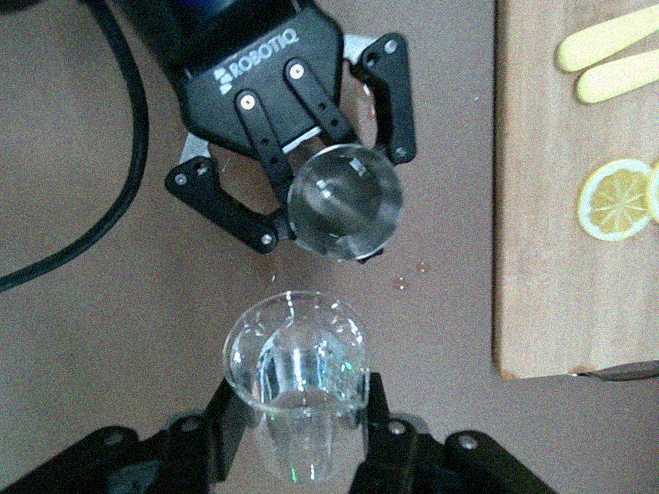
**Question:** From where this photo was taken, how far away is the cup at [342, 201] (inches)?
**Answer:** 6.2

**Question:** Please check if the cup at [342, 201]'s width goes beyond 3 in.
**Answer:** No.

